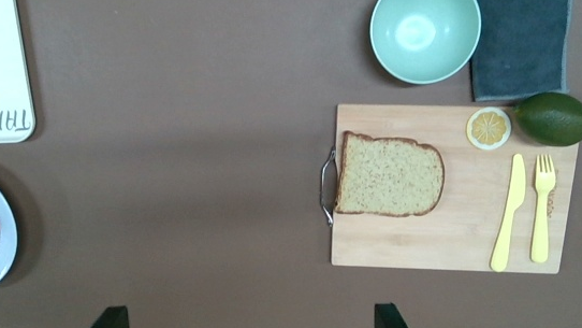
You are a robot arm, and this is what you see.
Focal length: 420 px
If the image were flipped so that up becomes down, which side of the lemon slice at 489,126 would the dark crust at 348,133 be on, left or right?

left

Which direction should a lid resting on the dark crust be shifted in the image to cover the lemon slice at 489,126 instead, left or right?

right

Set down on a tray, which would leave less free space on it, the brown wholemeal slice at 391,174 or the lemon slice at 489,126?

the brown wholemeal slice

